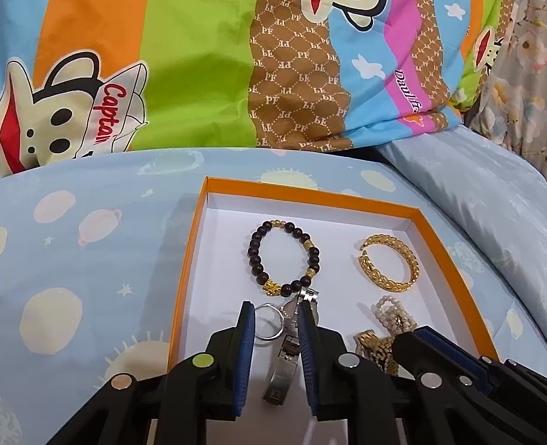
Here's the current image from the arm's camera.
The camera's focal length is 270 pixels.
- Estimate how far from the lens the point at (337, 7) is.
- 13.7 in from the camera.
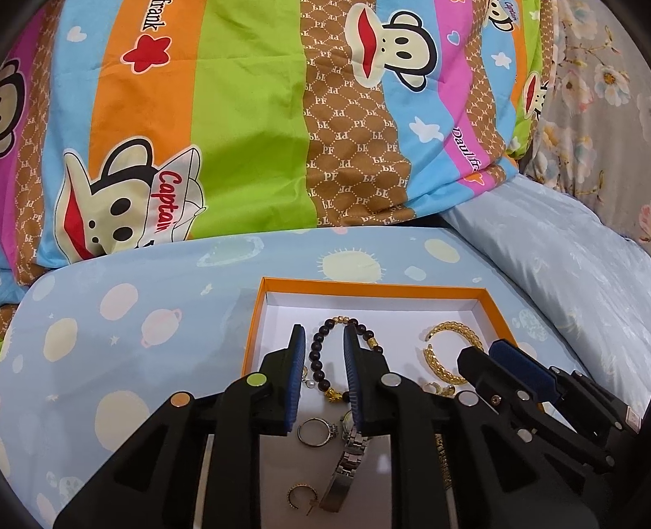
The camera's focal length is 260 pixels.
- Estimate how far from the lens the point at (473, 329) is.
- 8.0 in from the camera.
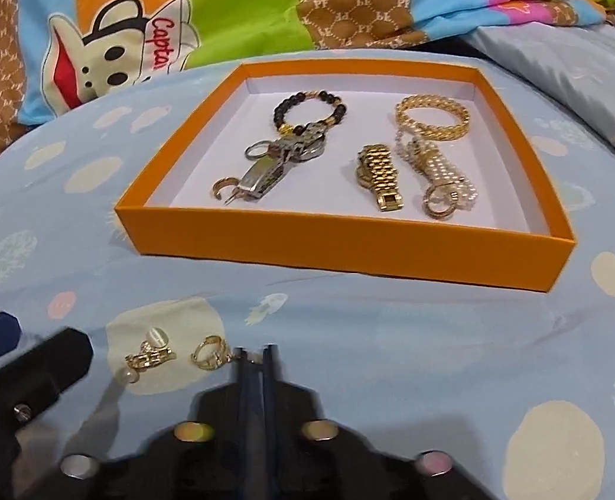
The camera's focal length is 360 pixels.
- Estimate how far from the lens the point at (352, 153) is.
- 8.8 in from the camera.
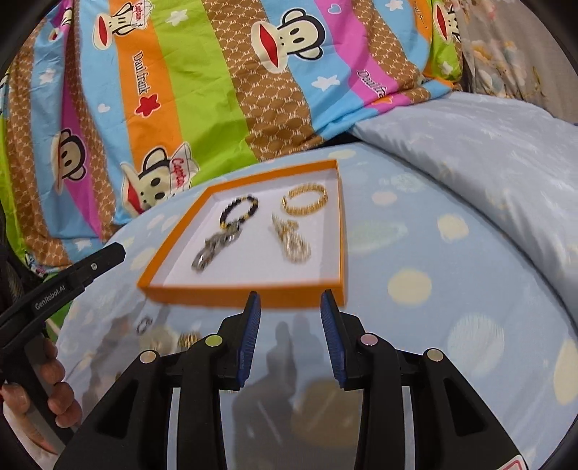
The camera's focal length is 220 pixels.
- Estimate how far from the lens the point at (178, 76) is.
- 15.0 in from the camera.
